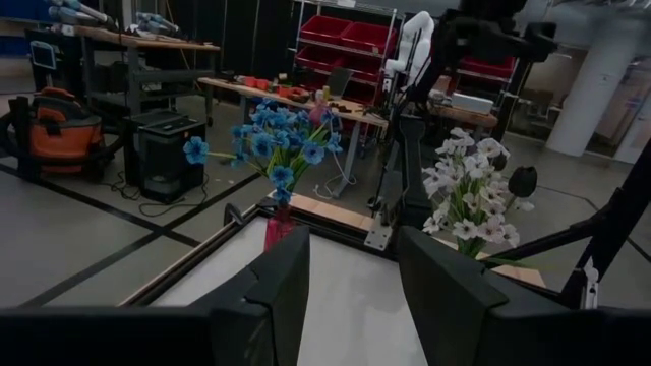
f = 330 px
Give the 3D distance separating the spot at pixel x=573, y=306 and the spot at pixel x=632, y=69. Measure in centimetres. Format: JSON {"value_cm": 605.6}
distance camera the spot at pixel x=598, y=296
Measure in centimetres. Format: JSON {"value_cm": 64.5}
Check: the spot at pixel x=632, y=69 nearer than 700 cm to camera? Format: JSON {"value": true}
